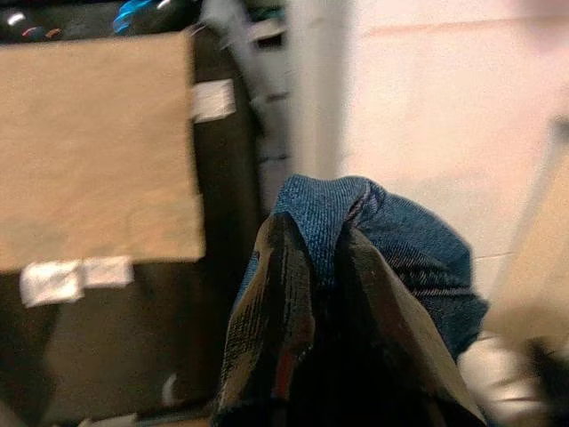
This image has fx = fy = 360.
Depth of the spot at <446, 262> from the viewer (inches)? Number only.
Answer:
4.5
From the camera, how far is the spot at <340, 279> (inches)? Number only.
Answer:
2.9
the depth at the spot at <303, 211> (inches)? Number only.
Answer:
3.7
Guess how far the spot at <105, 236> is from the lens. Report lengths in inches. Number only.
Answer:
18.2
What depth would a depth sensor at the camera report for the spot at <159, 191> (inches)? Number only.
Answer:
17.3
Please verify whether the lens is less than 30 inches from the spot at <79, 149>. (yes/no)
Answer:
yes
